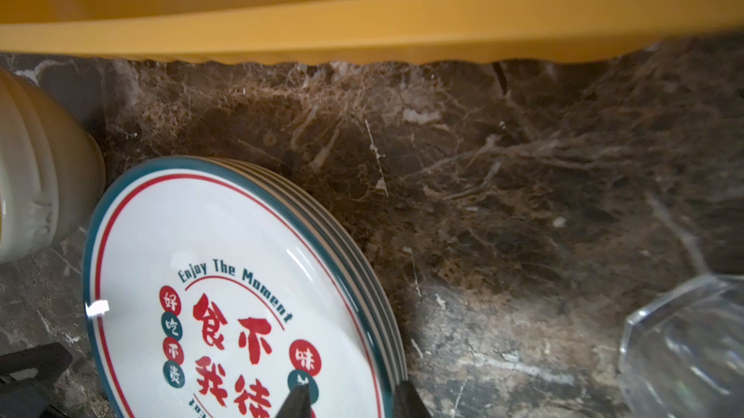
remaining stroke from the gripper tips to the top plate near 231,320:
6 cm.
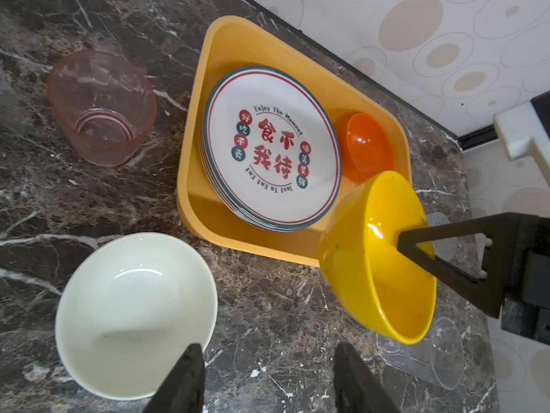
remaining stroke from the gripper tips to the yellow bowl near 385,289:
11 cm.
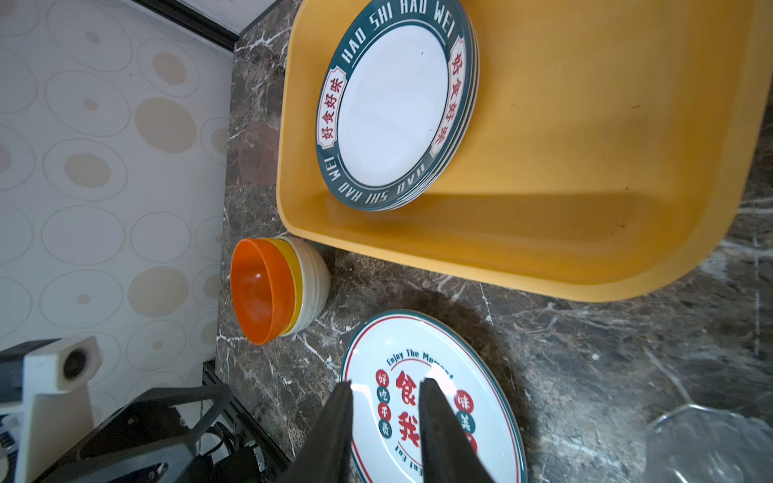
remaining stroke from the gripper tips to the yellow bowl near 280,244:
22 cm.
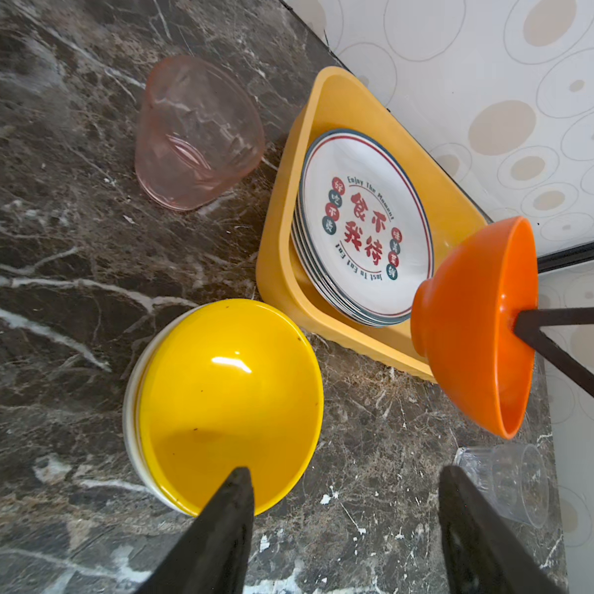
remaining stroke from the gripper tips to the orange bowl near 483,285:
8 cm.
